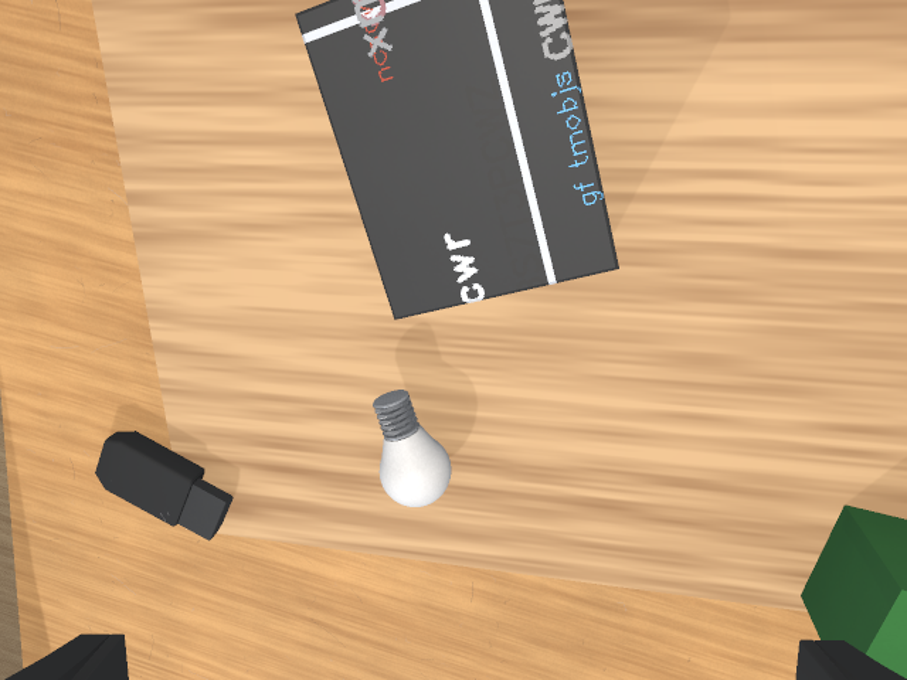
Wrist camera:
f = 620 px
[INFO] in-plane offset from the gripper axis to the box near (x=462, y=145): Right by 0.00m, up by 0.08m.
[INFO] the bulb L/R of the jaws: Left.
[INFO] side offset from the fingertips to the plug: Left by 0.11m.
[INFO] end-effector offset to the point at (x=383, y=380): Left by 0.03m, up by 0.02m, forward by 0.11m.
